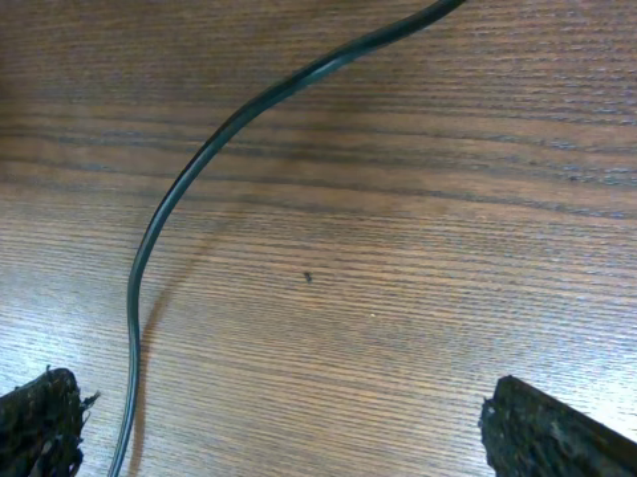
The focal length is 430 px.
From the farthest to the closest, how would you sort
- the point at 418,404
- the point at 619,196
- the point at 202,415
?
the point at 202,415 > the point at 418,404 > the point at 619,196

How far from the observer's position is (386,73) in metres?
0.15

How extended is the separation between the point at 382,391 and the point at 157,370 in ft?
0.32

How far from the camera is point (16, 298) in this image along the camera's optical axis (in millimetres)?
199

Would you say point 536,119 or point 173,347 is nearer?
point 536,119

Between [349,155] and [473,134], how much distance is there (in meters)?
0.04

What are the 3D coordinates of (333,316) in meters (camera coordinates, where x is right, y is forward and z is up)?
(0.006, 0.168, -0.030)

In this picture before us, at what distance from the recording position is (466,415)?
0.16 meters

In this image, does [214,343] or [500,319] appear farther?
[214,343]

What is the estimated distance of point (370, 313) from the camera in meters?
0.16

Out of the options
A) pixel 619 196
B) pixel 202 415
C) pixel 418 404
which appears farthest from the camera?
pixel 202 415

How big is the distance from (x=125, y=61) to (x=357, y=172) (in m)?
0.11

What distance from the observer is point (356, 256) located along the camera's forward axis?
0.16m

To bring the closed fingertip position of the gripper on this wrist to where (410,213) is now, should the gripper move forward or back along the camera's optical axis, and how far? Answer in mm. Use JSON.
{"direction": "forward", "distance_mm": 62}

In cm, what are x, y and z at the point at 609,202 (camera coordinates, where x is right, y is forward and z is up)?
(9.4, 14.4, 1.2)

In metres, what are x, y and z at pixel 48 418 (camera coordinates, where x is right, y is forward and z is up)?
(-0.052, 0.079, -0.035)

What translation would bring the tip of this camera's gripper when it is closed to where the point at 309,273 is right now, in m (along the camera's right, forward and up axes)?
(0.003, 0.073, 0.021)

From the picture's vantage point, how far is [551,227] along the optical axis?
5.85 inches

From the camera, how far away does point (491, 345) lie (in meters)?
0.16

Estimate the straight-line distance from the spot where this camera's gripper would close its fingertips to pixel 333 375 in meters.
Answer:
0.08

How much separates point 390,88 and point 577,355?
0.368ft

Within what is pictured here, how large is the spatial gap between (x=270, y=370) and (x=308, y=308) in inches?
1.26

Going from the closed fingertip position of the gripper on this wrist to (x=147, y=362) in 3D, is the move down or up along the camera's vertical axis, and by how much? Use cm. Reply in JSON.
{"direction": "down", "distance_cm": 2.1}

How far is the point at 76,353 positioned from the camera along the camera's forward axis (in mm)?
195

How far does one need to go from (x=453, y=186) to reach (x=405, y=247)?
27mm

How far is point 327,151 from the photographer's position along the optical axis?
161 millimetres
